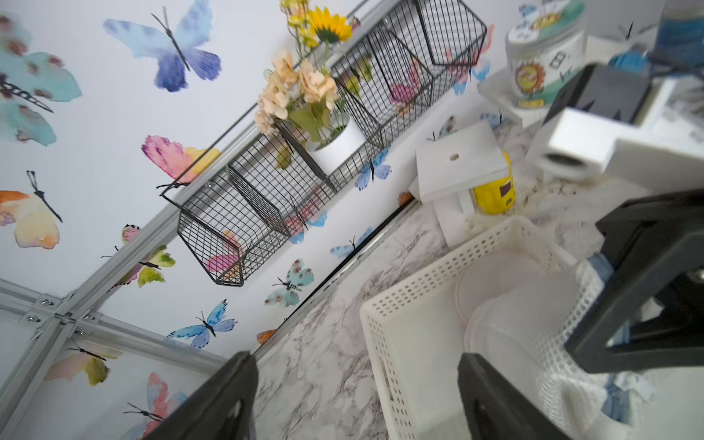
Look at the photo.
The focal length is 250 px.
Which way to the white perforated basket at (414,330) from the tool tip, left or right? Right
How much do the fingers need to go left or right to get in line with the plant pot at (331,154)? 3.6 centimeters to the left
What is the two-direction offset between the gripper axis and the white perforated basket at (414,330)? 11.6 centimeters to the right and 30.5 centimeters down
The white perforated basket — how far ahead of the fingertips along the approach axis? 28.1 centimeters
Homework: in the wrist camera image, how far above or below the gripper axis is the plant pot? 0.6 centimeters up
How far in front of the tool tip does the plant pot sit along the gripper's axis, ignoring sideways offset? 32.0 centimeters
